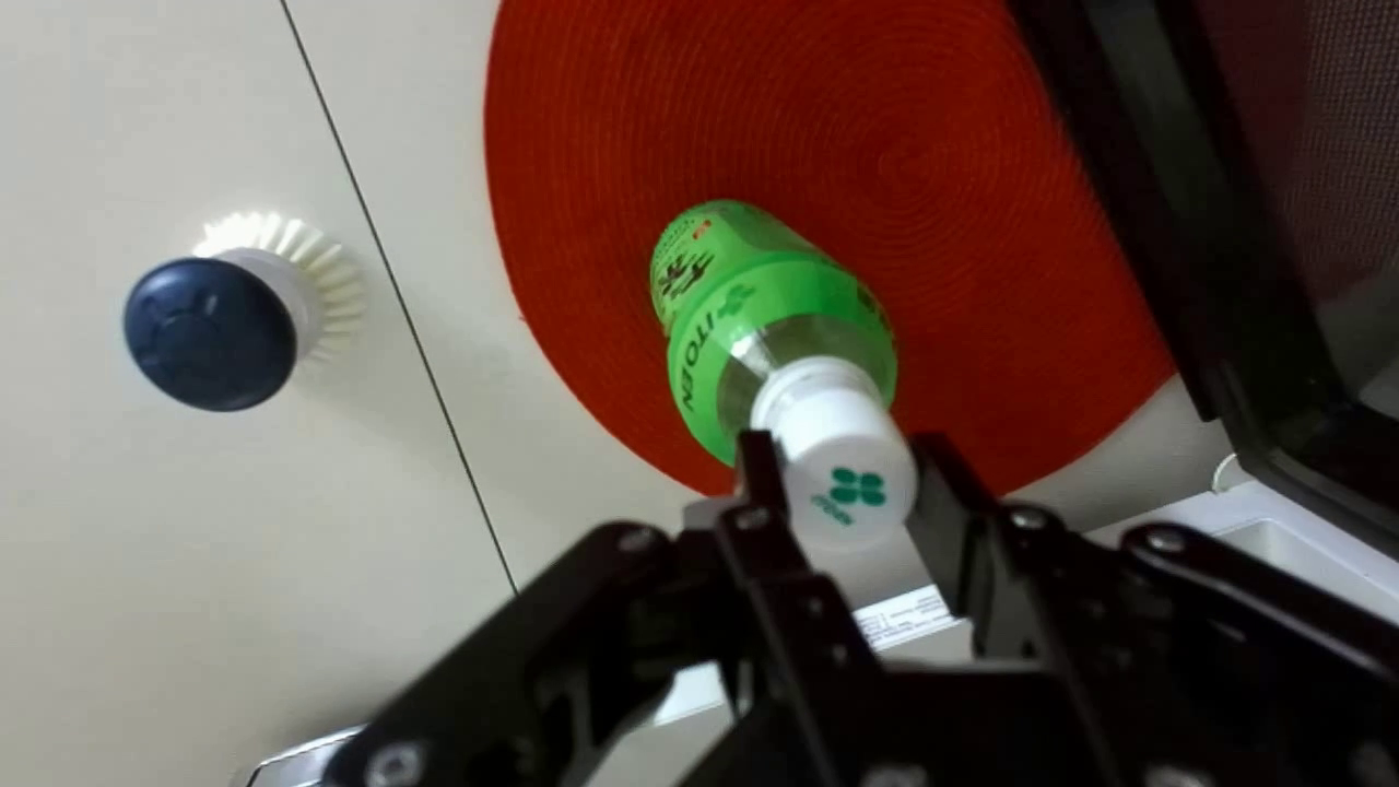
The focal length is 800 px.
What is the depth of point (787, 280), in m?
0.21
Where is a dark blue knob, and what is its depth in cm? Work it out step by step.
Location: (211, 331)
Endpoints: (177, 399), (242, 269)
Size in the image = sqrt((242 - 177)**2 + (399 - 269)**2) = 145 px
Real size ~ 5.5 cm
Depth = focal length * real size / size in the image = 800 * 5.5 / 145 = 30.3 cm
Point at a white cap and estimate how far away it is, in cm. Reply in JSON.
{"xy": [818, 406], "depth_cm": 17.2}
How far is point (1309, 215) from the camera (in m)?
0.39
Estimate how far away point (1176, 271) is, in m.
0.34
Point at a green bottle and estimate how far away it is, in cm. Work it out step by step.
Location: (774, 324)
Endpoints: (675, 397), (895, 351)
Size in the image = sqrt((895 - 675)**2 + (397 - 351)**2) = 225 px
Real size ~ 6.2 cm
Depth = focal length * real size / size in the image = 800 * 6.2 / 225 = 22.0 cm
